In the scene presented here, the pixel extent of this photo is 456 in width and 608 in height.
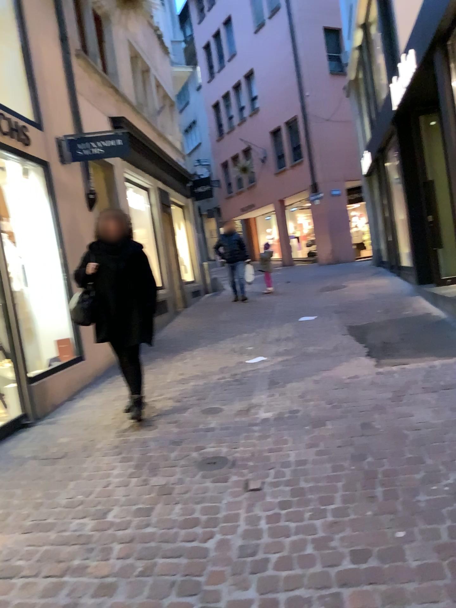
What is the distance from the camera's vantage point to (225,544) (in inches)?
86.6

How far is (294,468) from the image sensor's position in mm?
2797

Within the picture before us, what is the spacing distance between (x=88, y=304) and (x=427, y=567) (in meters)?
3.08

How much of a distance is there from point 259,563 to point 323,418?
1520mm

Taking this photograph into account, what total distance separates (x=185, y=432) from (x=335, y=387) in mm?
1274

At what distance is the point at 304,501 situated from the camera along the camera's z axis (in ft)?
7.97

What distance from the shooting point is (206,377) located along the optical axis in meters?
4.93

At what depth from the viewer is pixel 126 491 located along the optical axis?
2.78 metres

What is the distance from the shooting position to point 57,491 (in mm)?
2875

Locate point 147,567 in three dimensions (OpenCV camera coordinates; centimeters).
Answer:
(-34, 114, 212)

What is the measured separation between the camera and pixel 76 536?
2.40 m

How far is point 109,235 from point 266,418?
75.3 inches

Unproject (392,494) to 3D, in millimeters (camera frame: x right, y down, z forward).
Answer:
(769, 917, 2340)

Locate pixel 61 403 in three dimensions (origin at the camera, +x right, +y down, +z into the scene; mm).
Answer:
(-1564, 1008, 4754)

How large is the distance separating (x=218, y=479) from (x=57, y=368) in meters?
2.62

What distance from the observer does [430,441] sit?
2.78 meters

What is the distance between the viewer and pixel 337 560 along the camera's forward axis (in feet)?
6.44
